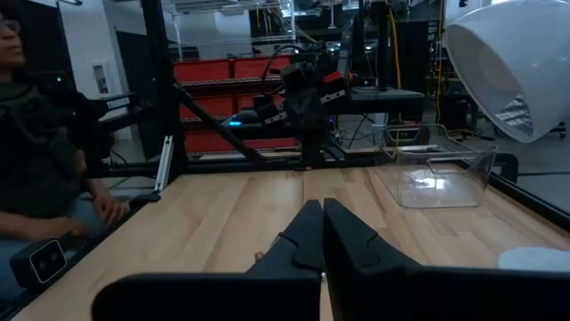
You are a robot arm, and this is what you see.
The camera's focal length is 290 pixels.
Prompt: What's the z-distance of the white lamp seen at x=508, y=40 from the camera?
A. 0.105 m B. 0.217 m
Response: B

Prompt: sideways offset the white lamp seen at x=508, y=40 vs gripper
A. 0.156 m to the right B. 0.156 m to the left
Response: A

